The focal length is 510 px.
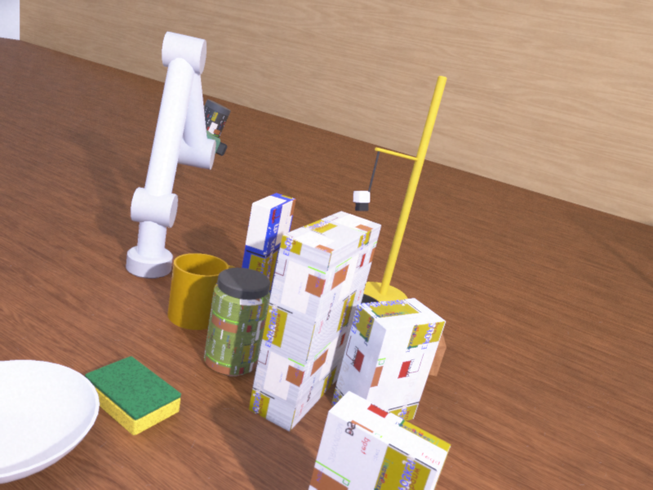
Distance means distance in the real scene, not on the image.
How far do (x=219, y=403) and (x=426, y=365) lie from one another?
269 mm

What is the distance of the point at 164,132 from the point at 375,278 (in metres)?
0.54

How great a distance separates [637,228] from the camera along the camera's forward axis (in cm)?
236.7

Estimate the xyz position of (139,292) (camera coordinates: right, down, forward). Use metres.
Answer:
(-0.313, 0.080, 0.857)

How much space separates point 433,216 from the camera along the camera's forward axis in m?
1.77

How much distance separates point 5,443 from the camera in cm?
51.4

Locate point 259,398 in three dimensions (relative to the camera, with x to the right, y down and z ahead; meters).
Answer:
(-0.082, 0.189, 0.630)

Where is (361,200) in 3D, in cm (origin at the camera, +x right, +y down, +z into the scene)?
(5.9, -7.6, 87.2)

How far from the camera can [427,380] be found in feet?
2.60

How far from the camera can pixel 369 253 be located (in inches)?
26.48

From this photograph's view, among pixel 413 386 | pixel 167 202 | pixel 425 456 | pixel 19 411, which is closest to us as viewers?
pixel 425 456

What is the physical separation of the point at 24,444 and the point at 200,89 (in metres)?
0.66

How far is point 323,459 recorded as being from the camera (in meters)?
0.43

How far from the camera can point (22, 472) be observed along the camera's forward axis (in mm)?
447

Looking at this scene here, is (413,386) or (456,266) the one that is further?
(456,266)

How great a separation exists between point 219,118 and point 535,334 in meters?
0.90

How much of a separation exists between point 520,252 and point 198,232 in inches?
38.46

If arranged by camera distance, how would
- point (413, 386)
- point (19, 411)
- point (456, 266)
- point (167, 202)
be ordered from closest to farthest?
point (19, 411) < point (413, 386) < point (167, 202) < point (456, 266)

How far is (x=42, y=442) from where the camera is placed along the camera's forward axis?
1.722 ft

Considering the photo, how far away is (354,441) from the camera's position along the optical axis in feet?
1.35

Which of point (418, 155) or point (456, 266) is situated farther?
point (456, 266)

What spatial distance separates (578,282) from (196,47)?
1.15 meters
